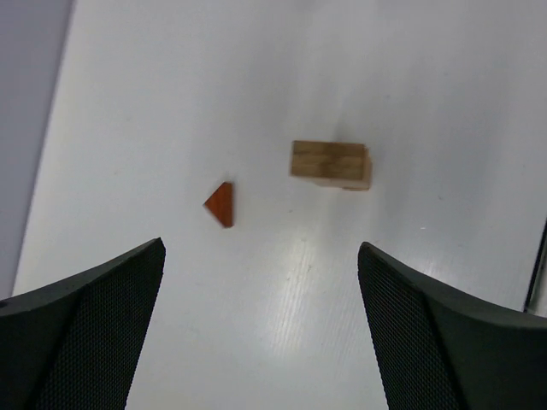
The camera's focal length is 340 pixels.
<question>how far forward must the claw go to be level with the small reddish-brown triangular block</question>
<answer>191 millimeters</answer>
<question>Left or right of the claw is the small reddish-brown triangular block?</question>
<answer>left</answer>
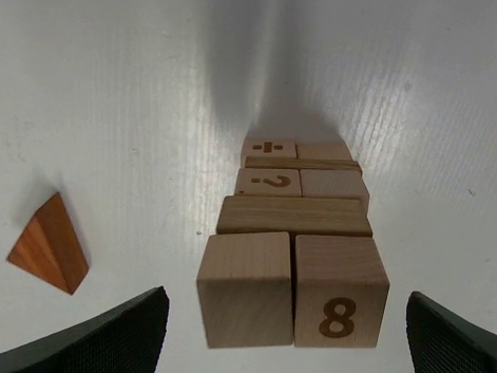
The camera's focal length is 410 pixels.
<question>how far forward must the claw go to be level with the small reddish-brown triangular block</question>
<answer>67 millimeters</answer>
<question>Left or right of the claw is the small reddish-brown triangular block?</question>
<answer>left</answer>
